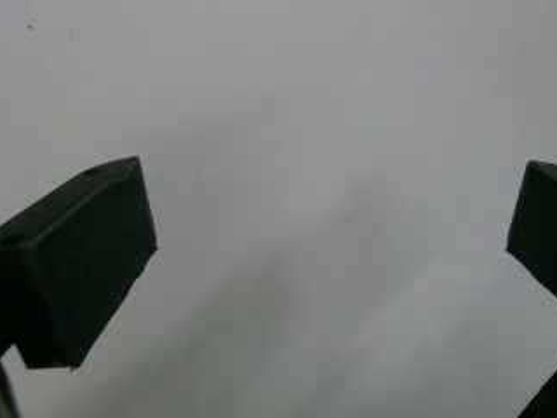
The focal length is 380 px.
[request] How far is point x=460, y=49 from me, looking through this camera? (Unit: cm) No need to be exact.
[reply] around 21 centimetres
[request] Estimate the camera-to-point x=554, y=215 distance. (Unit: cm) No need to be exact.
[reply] around 7 centimetres
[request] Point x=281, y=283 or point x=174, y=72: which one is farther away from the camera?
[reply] point x=174, y=72
